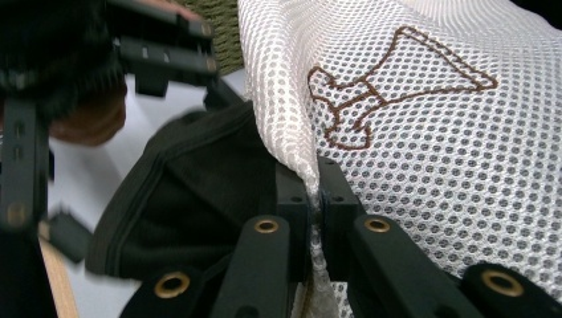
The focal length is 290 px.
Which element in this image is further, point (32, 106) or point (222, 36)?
point (222, 36)

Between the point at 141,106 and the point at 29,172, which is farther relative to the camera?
the point at 141,106

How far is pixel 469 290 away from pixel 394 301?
0.016 metres

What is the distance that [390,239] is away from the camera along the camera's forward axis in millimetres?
63

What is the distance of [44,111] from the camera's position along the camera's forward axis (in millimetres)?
117

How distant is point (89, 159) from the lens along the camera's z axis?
0.806ft

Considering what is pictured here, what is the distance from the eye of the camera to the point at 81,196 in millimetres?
226

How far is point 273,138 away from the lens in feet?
0.322

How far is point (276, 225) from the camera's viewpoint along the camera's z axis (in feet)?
0.221

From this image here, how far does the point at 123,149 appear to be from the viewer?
253 mm

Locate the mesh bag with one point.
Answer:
(424, 125)

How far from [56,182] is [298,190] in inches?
9.37

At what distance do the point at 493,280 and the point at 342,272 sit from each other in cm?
3.4

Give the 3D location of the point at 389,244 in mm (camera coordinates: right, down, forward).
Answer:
(23, 18, 61)

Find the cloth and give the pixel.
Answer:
(192,199)

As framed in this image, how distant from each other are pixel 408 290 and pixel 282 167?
0.055 meters

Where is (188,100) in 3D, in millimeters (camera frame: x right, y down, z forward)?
(-93, -60, 293)

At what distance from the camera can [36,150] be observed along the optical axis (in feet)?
0.375

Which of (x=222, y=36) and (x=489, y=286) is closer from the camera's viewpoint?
(x=489, y=286)
